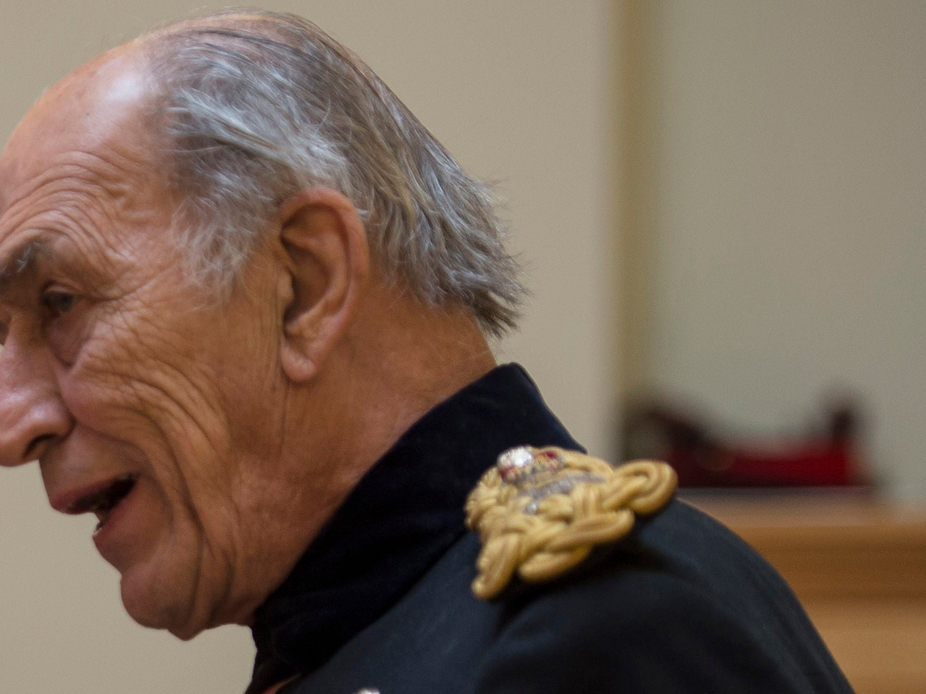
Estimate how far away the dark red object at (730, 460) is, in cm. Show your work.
Edge pixels: (624, 446), (857, 443)
Physical size ≈ 15.0 cm
Size in pixels = √((857 - 624)² + (446 - 443)²) = 233 px
Focal length ≈ 14470 px
Distance from the camera = focal length × physical size / size in pixels = 14470 × 15.0 / 233 = 931.5 cm
